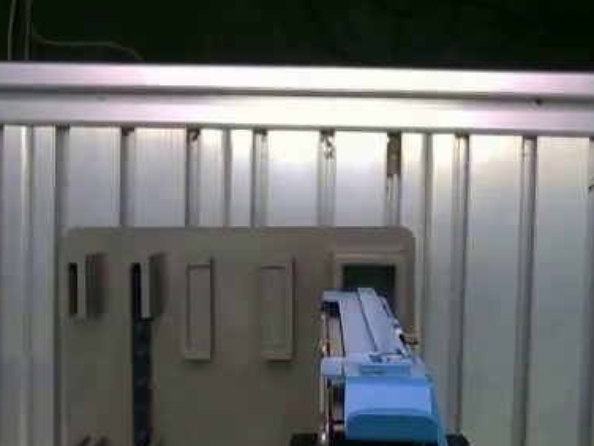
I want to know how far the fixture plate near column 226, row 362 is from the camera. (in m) About 0.369 meters.
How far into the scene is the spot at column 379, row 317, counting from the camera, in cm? About 19.7 centimeters.
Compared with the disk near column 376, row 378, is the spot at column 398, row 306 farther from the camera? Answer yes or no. yes
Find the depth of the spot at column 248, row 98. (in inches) Close to 14.8 inches.
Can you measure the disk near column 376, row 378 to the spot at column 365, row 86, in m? About 0.259 meters apart.
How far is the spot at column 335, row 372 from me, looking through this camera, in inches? Around 5.9 inches.
